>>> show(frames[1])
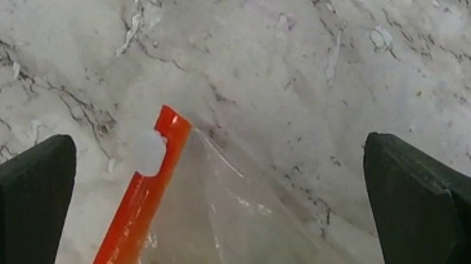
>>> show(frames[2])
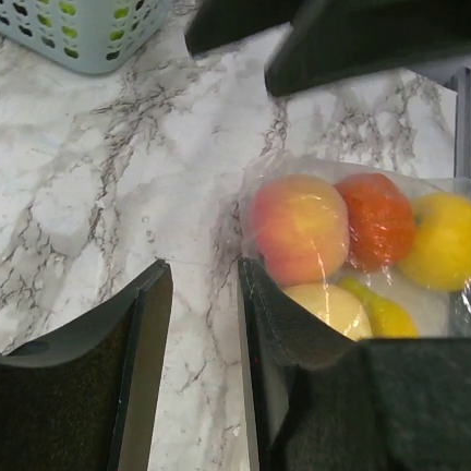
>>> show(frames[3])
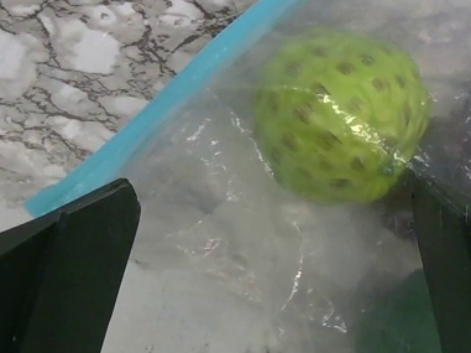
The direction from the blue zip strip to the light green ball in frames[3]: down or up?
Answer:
Up
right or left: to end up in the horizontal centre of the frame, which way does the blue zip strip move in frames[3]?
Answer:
Right
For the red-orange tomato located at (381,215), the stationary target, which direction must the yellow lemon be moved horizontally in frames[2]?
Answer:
Left
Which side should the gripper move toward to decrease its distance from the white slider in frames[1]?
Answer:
Left
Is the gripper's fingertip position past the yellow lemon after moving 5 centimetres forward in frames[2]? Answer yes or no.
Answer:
No
